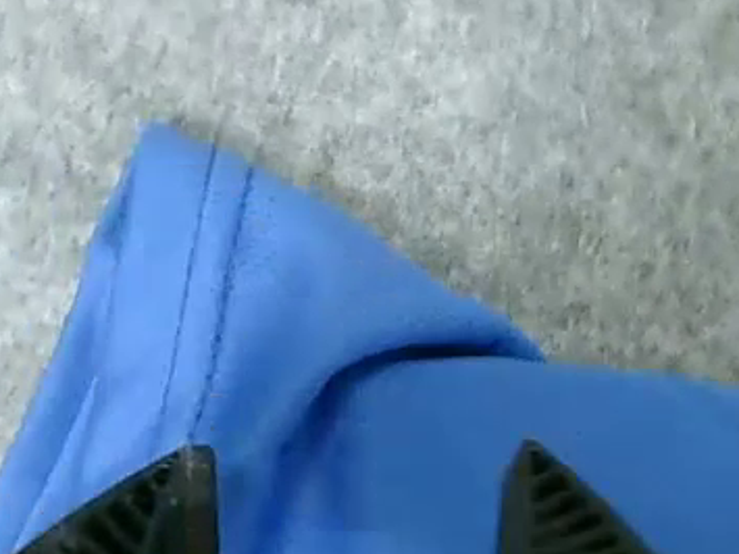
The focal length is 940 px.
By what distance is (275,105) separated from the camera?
145mm

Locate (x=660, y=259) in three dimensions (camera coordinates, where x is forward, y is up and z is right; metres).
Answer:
(0.155, 0.003, 0.045)

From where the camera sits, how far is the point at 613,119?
153 mm

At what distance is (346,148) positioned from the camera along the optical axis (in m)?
0.146

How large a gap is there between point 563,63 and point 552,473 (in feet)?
0.214

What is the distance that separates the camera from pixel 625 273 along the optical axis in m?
0.154

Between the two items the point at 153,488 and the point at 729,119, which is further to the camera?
the point at 729,119

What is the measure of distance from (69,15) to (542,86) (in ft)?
0.238

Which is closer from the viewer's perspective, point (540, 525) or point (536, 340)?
point (540, 525)

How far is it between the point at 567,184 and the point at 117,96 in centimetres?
7.0

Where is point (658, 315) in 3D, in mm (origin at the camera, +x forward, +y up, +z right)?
(154, -6, 44)

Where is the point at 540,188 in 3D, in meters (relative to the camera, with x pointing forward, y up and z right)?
(0.152, 0.014, 0.026)

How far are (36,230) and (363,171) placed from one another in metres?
0.051

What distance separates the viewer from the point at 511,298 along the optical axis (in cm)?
15.2

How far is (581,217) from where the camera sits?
0.501 feet

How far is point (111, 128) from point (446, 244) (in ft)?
0.179

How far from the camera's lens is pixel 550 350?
153 mm

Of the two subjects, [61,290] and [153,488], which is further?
[61,290]

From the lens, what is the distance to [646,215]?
0.154 metres

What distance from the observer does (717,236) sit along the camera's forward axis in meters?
0.155

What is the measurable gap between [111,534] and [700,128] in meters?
0.107
